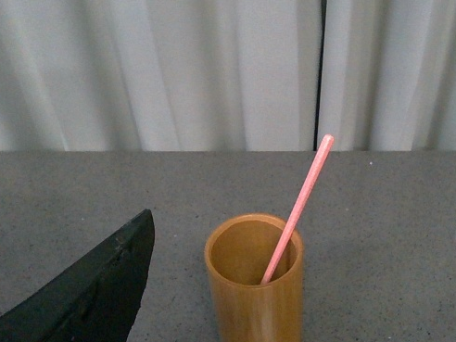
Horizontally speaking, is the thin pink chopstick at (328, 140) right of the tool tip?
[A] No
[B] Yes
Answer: [B]
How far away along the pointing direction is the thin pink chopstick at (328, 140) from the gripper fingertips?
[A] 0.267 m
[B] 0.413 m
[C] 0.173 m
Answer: [C]
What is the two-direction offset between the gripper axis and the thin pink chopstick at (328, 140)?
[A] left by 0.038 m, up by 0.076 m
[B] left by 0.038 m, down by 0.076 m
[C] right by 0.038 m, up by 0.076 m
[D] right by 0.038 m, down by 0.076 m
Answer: [D]
